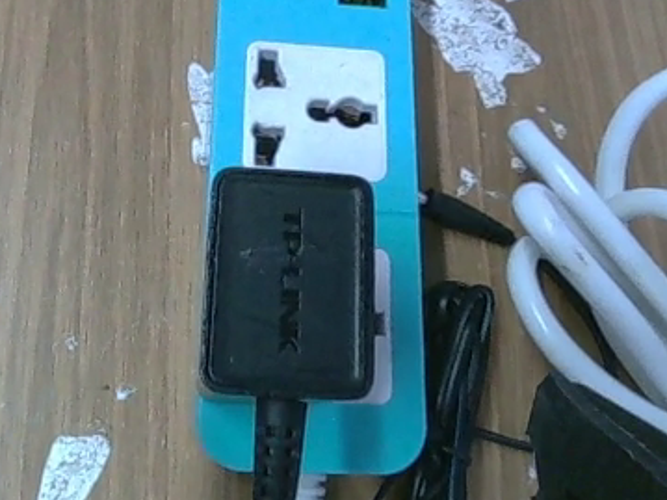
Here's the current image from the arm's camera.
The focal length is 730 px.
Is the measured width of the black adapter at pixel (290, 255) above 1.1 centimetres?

yes

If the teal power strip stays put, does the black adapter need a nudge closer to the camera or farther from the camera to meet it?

farther

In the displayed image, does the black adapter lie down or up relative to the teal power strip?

down

